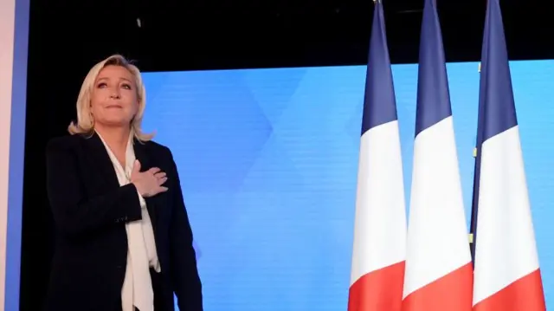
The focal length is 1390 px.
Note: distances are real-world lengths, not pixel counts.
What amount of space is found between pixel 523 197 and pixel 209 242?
8.21ft

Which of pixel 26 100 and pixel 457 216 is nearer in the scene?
pixel 457 216

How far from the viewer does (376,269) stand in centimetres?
471

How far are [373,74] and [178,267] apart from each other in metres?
1.02

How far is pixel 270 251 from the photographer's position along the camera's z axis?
655 cm

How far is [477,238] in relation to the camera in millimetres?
4449

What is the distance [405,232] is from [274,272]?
1.85 metres

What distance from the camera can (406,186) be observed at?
6.43 metres

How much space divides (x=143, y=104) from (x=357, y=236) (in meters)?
0.86

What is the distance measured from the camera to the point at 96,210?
160 inches

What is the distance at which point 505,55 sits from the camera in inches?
186

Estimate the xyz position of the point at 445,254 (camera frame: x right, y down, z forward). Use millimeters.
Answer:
(542, 318, 4488)

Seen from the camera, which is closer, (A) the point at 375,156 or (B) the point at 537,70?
(A) the point at 375,156

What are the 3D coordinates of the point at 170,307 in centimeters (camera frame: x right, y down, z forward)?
(-34, 48, 443)

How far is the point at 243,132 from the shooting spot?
674 cm

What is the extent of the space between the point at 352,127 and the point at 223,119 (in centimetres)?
65

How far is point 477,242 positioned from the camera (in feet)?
14.6

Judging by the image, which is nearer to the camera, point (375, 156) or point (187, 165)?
point (375, 156)

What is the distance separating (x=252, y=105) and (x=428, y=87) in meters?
2.09

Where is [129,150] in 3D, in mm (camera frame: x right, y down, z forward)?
(-484, -17, 4566)

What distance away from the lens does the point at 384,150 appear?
478 centimetres
